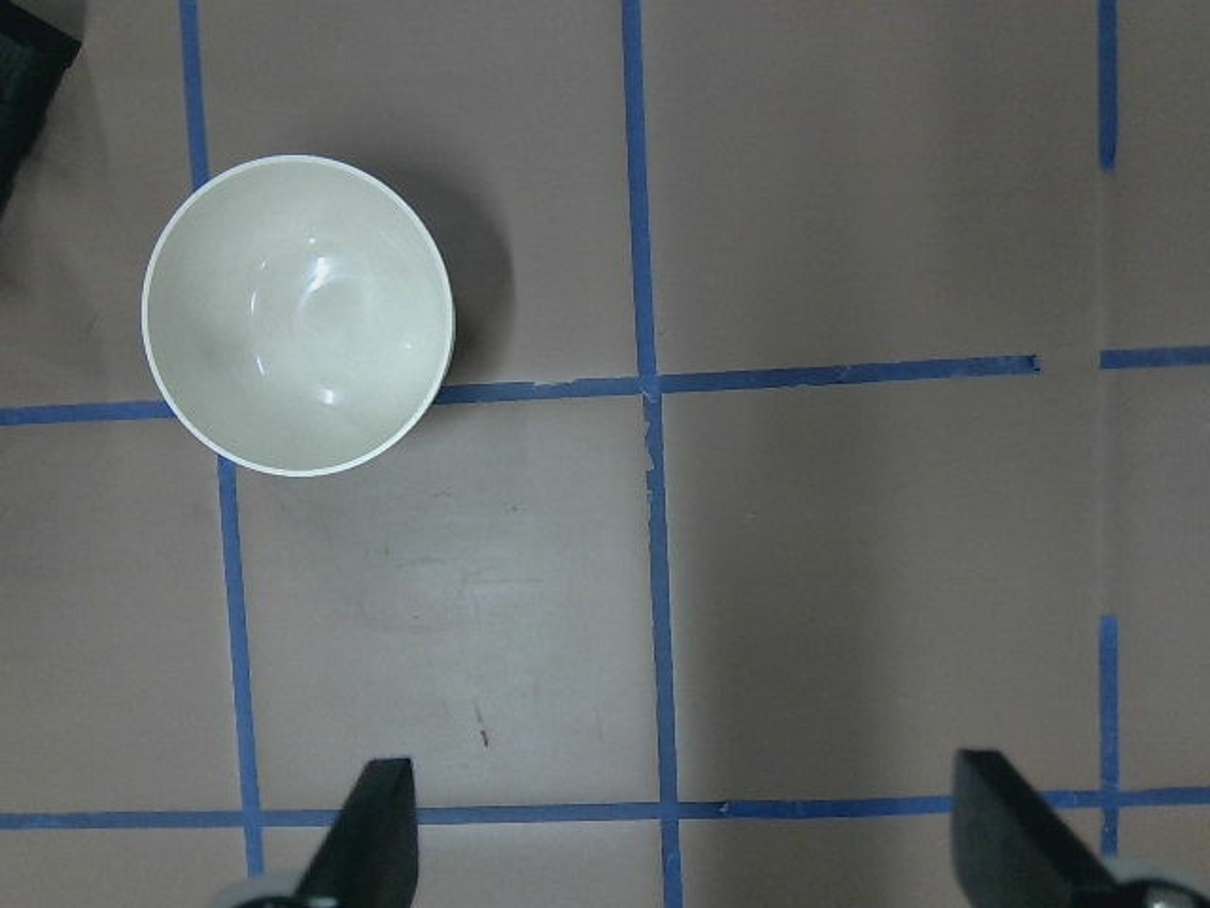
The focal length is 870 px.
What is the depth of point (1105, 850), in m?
0.480
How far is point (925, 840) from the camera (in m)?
0.486
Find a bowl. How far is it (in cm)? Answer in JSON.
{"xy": [299, 313], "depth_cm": 47.6}
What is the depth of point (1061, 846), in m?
0.113
